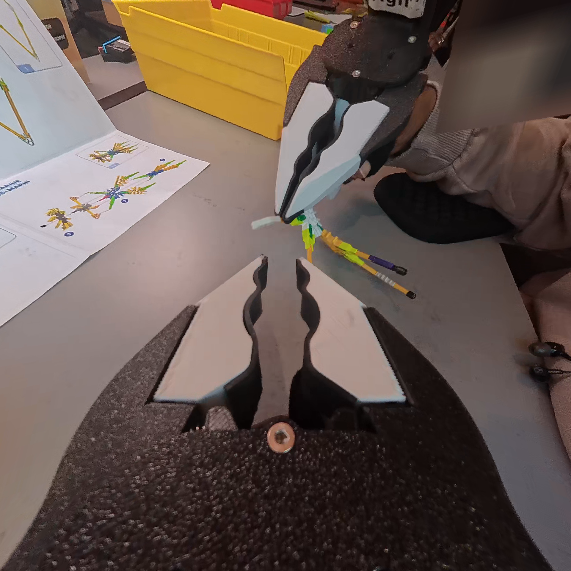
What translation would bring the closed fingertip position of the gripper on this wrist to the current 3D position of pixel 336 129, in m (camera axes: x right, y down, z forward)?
(0.042, -0.114, 0.045)

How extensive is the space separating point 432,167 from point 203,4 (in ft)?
1.712

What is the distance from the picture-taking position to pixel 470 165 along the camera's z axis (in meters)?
0.279

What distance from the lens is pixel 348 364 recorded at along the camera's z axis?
0.073 m

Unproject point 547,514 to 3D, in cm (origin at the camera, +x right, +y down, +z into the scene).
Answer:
(15.7, 13.8, 14.4)

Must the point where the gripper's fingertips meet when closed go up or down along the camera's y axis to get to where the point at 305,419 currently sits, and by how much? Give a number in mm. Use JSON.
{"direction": "down", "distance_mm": 102}

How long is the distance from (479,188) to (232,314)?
0.354 m

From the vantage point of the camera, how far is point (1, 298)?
0.574 ft

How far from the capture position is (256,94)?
13.29 inches

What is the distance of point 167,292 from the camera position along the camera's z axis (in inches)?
7.78

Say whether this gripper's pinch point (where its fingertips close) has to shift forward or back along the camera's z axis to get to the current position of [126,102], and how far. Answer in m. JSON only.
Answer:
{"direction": "forward", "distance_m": 0.235}

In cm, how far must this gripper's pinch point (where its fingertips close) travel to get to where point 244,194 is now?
17.2

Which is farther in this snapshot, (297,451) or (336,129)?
(336,129)

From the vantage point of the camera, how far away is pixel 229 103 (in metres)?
0.368

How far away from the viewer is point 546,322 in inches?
8.92

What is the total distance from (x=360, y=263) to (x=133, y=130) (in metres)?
0.367

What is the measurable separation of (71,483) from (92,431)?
1.0cm

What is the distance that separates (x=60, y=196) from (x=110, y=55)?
17.54 inches

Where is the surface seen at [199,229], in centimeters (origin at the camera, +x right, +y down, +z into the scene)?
(-8.8, -5.7, 24.4)

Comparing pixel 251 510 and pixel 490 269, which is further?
pixel 490 269

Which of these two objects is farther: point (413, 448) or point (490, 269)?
point (490, 269)

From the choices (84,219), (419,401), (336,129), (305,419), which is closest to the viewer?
(419,401)

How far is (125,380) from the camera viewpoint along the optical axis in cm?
6.7

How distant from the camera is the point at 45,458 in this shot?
12.8 cm

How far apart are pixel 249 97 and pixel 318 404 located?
41.4 centimetres

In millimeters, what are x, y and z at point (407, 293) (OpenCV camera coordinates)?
(113, 8, 220)

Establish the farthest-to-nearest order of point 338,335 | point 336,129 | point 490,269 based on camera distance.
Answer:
point 490,269
point 336,129
point 338,335
